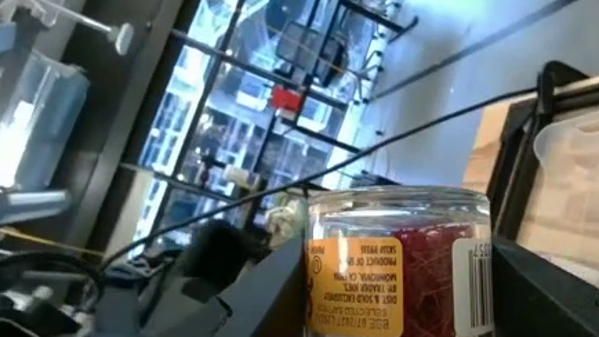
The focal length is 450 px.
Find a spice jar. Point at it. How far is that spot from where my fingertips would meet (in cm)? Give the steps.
Where the fingertips would meet: pixel (404, 262), depth ≈ 10.9 cm
Spice jar: pixel (398, 245), depth ≈ 8.2 cm
Forward = object depth - fingertip depth = 8.2 - 10.9 = -2.7 cm
Right of the fingertips ≈ -0.4 cm
Down from the fingertips ≈ -0.8 cm
Straight-line distance = sqrt(forward^2 + right^2 + down^2) = sqrt((-2.7)^2 + (-0.4)^2 + (-0.8)^2) = 2.8 cm
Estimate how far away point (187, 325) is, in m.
0.065
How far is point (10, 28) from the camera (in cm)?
270.3
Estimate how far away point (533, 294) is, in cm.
7.8
